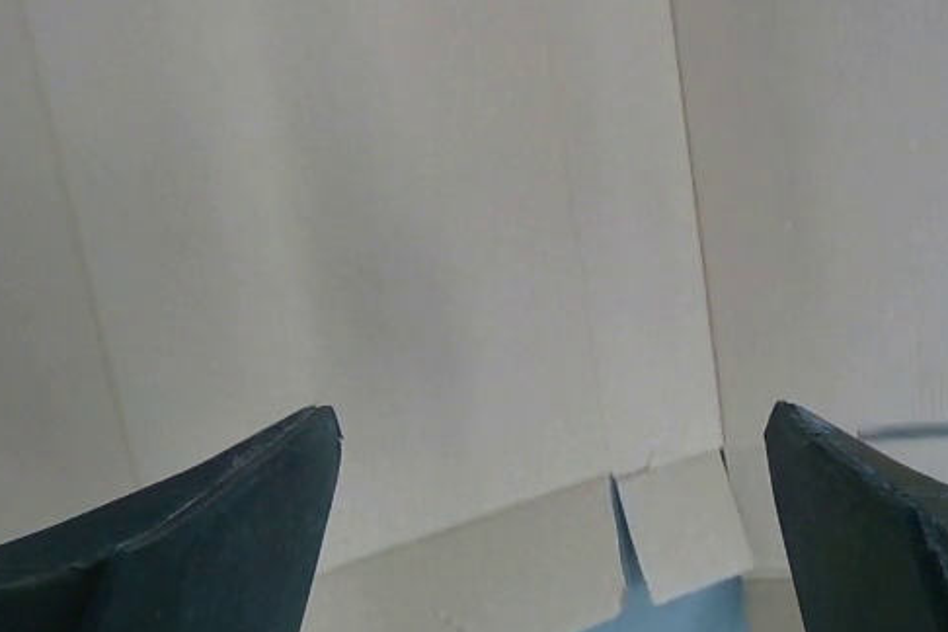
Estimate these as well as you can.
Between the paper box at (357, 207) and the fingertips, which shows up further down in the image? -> The fingertips
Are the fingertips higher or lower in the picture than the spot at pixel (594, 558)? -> Higher
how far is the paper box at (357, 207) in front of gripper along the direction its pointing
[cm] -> 13.7
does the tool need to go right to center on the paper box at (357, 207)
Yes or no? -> No
